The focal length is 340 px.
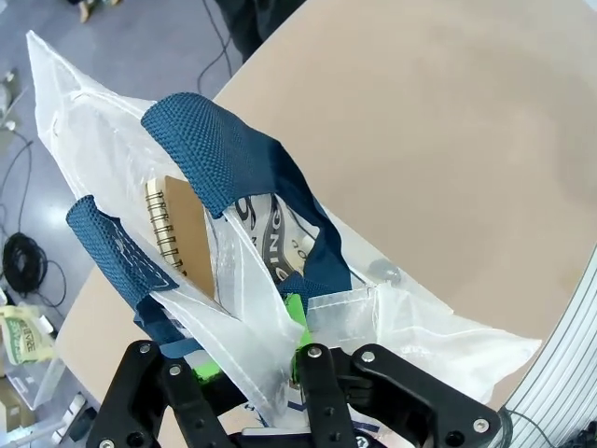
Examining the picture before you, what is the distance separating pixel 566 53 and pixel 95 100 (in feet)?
2.25

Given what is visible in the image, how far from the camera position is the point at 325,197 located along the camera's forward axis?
425 millimetres

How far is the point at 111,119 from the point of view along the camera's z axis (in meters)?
0.11

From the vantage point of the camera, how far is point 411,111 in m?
0.43

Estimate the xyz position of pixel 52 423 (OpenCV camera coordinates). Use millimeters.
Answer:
(-1425, 1128, 1347)

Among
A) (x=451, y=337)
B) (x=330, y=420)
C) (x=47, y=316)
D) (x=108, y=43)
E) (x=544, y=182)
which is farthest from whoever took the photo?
(x=108, y=43)

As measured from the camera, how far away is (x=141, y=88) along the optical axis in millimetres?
1517

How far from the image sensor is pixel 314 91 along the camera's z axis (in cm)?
44.4

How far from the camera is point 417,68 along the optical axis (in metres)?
0.43

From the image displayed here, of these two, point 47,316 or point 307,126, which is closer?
point 307,126

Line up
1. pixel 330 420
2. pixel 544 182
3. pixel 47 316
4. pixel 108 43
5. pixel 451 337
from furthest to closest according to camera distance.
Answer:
pixel 108 43, pixel 47 316, pixel 544 182, pixel 451 337, pixel 330 420

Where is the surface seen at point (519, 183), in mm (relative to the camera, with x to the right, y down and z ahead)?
(307, -63, 398)

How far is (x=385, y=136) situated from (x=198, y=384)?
40.0 centimetres

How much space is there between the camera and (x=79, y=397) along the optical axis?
1336 mm

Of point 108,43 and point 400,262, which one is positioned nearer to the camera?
point 400,262

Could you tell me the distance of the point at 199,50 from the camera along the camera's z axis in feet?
4.96

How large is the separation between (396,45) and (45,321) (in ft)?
6.04

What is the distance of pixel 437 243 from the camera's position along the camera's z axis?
1.326ft

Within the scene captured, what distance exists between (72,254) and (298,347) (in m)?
1.77

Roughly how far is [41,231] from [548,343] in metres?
2.16

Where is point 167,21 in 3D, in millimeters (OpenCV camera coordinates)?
(-737, -1164, 1559)

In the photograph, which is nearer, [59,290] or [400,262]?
[400,262]

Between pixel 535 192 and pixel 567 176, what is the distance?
74 millimetres
